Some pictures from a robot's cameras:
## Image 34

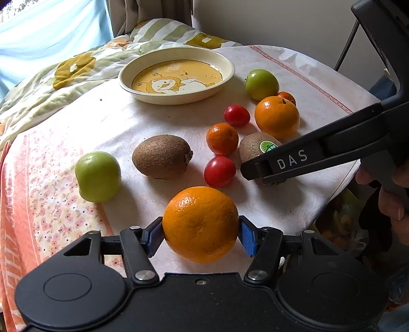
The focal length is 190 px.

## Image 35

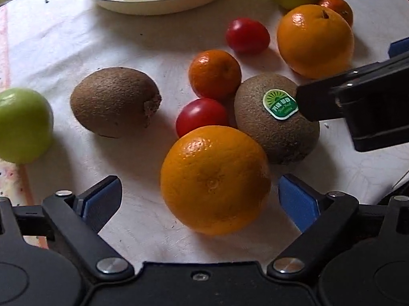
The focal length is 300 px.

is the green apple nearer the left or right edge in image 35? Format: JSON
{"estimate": "left"}
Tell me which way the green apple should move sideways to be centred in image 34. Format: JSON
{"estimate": "right"}
